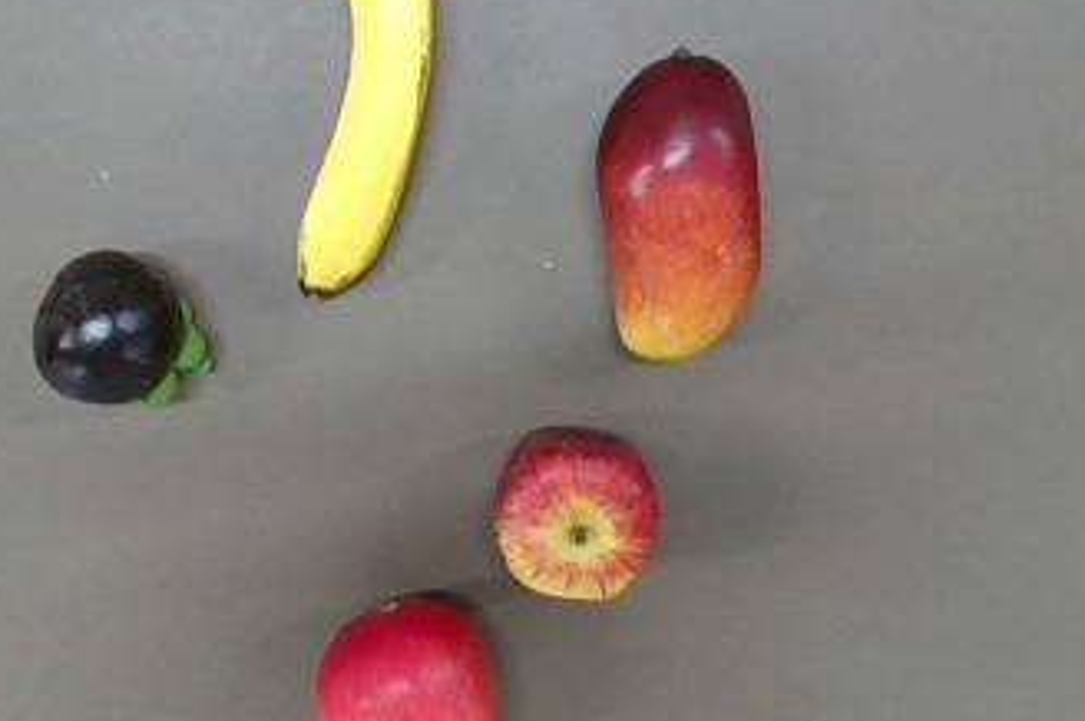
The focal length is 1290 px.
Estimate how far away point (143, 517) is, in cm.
57.2
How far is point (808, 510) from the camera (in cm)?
56.2
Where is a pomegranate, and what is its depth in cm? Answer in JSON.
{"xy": [408, 689], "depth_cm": 51.3}
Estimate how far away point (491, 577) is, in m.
0.571
